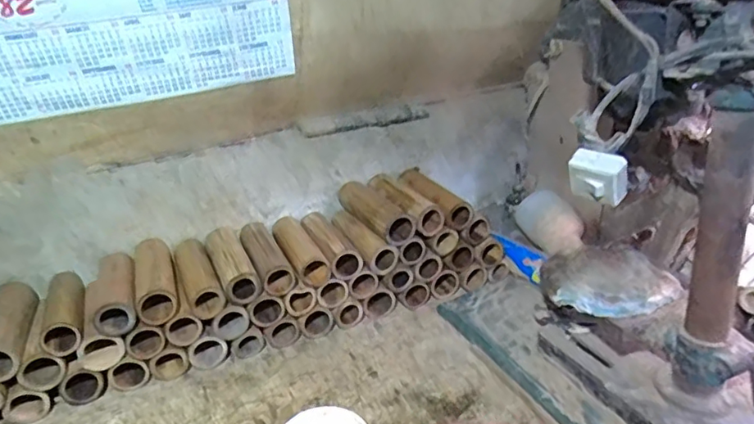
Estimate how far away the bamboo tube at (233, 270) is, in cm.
87.9
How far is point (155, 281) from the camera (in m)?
0.815
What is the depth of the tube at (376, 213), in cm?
95.8
